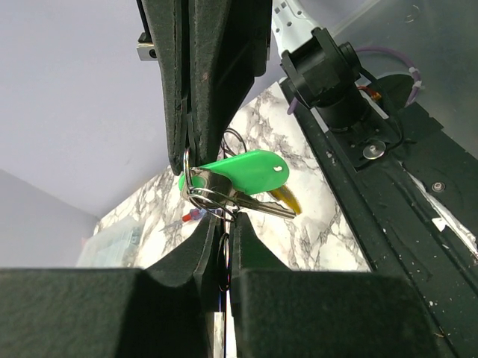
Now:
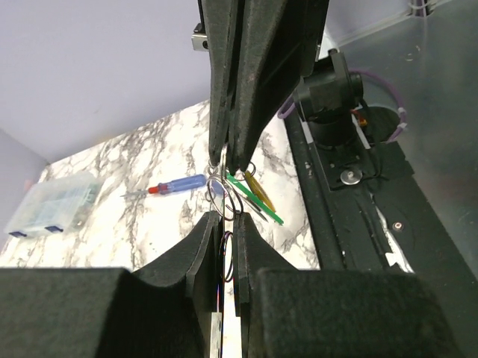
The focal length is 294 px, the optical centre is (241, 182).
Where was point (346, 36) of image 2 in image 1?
[341, 23]
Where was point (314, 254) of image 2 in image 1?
[353, 240]
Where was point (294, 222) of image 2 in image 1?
[326, 212]
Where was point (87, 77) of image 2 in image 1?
[114, 132]
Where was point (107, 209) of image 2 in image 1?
[150, 247]
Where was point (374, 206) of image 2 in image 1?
[407, 173]
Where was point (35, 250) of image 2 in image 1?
hidden
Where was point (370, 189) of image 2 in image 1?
[397, 157]
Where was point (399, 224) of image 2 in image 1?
[438, 184]
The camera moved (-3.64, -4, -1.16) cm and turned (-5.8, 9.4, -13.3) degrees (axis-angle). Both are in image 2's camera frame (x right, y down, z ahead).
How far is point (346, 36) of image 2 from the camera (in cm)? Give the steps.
Match in image 1: (341, 23)
Lens distortion: small
Corrected for the turn = (341, 23) rotated by (5.8, -9.4, 13.3) degrees = (331, 15)
Disparity in y = 15 - 36 = -21 px
Pixels from centre = 15 - 182 = -167 px
Depth = (focal length * move down - pixels from centre * move ahead) / disparity = (294 * (-4) - (-167) * (-1.16)) / (-21) = (-1176 - 193.72) / (-21) = -1369.72 / (-21) = 65.2 cm
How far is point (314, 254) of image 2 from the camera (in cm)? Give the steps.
Match in image 1: (353, 240)
Lens distortion: small
Corrected for the turn = (353, 240) rotated by (5.8, -9.4, 13.3) degrees = (288, 225)
Disparity in y = 225 - 254 = -29 px
Pixels from centre = 225 - 182 = 43 px
Depth = (focal length * move down - pixels from centre * move ahead) / disparity = (294 * (-4) - 43 * (-1.16)) / (-29) = (-1176 - (-49.88)) / (-29) = -1126.12 / (-29) = 38.8 cm
